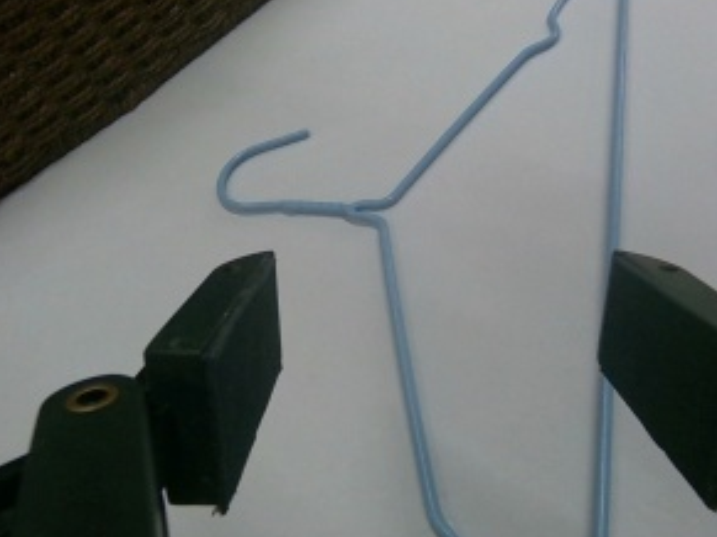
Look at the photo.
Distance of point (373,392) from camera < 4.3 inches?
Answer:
No.
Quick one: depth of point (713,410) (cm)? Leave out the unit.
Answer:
6.9
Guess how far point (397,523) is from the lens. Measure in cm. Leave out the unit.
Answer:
17.5
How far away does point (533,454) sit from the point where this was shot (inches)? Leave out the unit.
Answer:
6.9
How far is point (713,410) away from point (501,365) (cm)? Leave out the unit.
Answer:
12.8
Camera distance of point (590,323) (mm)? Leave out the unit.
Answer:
196
